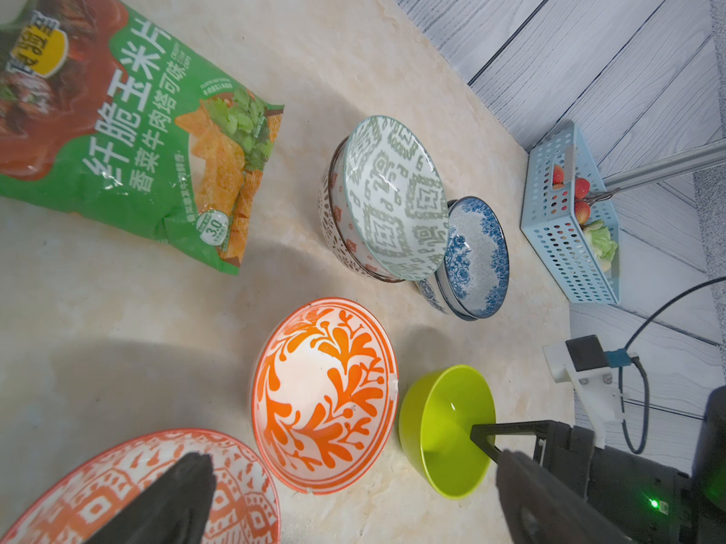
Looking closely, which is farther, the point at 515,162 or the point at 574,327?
the point at 574,327

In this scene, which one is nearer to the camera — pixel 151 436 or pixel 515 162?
pixel 151 436

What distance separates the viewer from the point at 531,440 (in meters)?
0.49

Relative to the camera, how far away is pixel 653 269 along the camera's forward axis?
668mm

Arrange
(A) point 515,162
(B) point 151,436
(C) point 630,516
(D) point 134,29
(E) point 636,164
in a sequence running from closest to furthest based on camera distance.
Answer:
(B) point 151,436 → (D) point 134,29 → (C) point 630,516 → (A) point 515,162 → (E) point 636,164

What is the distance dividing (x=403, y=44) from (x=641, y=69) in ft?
1.31

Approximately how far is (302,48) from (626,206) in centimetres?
76.3

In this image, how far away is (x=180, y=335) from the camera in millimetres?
184

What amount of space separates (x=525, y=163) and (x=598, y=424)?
504 millimetres

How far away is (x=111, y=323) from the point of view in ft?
0.53

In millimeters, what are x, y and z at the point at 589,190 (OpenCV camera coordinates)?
(478, -161, 688)

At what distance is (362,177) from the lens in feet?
0.86

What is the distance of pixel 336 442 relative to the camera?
0.22 meters

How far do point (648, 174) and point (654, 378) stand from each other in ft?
1.28

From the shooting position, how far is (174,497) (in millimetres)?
68

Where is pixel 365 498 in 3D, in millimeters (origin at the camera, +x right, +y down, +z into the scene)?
(1, 190, 266)

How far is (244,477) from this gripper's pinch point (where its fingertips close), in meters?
0.10

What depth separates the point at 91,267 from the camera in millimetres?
159

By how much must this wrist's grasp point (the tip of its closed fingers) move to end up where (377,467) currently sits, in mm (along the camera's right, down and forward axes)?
(19, 117, 187)

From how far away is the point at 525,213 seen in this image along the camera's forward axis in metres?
0.57

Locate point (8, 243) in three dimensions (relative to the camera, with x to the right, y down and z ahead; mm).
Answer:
(-175, -13, 139)

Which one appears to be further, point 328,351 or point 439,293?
point 439,293

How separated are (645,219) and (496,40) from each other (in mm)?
508

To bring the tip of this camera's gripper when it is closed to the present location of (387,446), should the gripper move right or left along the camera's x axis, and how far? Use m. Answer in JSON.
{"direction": "right", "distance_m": 0.029}

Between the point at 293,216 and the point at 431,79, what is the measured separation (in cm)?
31.6

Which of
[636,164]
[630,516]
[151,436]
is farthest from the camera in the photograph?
[636,164]

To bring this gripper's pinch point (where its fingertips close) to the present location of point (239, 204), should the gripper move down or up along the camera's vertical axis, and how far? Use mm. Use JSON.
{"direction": "up", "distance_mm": 95}
